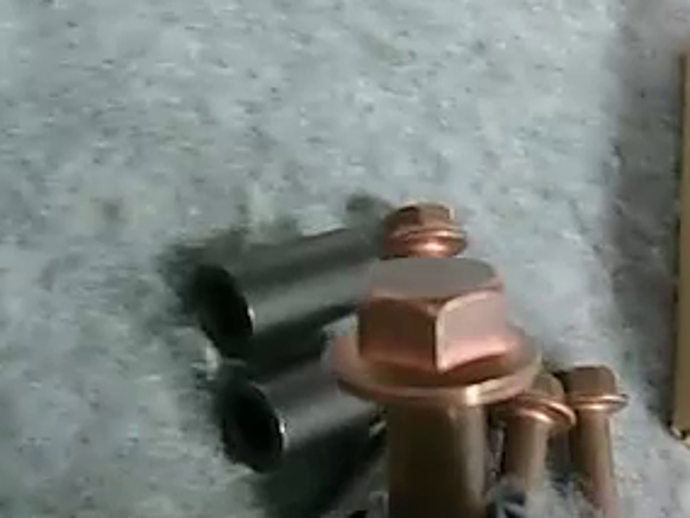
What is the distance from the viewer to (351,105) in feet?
0.831

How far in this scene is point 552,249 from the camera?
27.4cm

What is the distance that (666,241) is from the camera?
30.7 cm

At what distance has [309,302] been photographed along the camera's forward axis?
0.205 meters

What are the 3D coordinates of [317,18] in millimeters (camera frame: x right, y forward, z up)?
(-6, 260, 55)

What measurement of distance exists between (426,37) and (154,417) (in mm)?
133

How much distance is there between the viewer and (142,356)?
0.641ft

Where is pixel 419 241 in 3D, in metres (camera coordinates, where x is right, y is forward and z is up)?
(0.015, 0.230, 0.004)

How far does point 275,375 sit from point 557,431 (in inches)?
2.95

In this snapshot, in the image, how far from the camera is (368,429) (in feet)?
0.683

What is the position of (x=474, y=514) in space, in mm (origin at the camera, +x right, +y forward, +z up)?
(13, 110, -26)

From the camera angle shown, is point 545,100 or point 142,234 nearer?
point 142,234

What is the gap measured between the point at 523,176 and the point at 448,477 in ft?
0.599

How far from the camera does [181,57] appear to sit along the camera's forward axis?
0.231 m

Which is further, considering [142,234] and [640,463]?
[640,463]

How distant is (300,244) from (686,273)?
0.134 m

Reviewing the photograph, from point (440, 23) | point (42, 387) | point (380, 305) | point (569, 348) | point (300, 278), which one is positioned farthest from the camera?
point (440, 23)

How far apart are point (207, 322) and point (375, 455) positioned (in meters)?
0.040

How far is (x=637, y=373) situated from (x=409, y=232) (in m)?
0.083

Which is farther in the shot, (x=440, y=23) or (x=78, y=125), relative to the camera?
(x=440, y=23)

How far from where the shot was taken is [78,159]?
206mm

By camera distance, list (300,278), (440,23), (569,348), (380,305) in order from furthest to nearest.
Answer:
(440,23), (569,348), (300,278), (380,305)

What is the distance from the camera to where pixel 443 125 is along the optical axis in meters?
0.270
